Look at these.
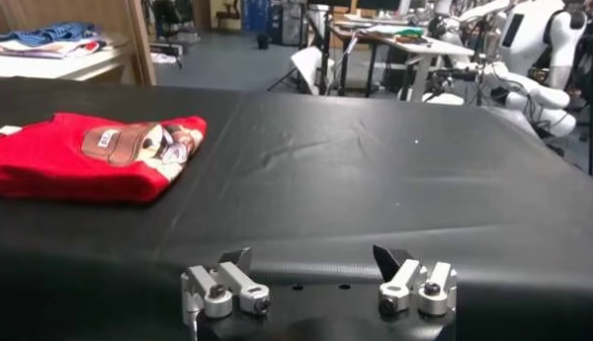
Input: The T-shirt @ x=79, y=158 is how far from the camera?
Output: Estimated at 0.41 m.
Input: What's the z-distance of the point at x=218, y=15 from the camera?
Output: Close to 6.75 m.
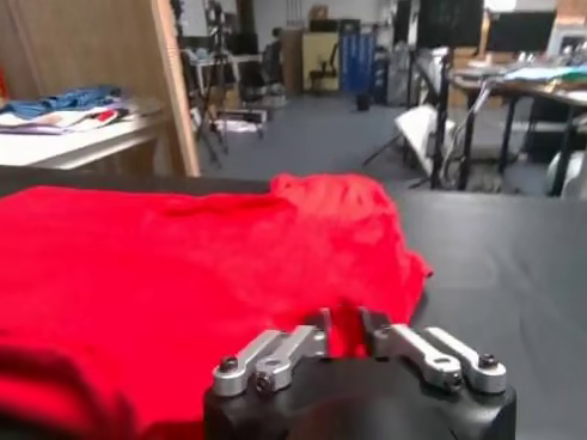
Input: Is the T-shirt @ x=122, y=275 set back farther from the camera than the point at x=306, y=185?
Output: No.
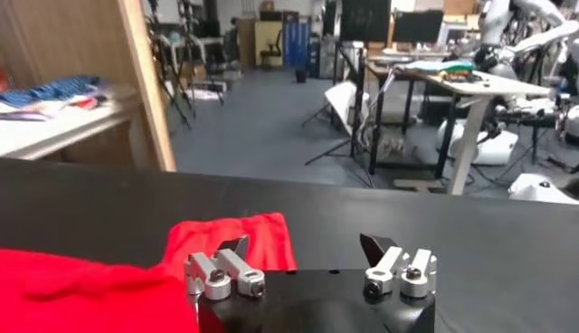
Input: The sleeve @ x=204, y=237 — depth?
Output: I'd say 0.35 m.
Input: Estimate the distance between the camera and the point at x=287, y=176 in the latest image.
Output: Somewhere near 2.24 m.
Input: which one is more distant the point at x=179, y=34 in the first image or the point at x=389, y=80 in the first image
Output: The point at x=179, y=34 in the first image is the more distant one.
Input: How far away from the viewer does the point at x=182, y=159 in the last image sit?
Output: 2.55 m, roughly.
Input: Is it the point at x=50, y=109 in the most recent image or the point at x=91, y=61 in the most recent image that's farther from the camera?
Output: The point at x=91, y=61 in the most recent image is further.
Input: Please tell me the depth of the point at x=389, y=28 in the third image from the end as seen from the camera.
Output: 1.93 m from the camera.
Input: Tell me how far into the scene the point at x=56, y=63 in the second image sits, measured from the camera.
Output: It's roughly 1.41 m from the lens.
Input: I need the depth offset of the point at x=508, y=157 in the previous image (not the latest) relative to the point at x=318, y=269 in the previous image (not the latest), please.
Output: 2.78 m more distance.
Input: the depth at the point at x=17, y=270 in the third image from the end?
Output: About 0.30 m.
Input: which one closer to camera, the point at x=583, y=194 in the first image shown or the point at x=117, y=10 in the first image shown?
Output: The point at x=583, y=194 in the first image shown is the nearer one.
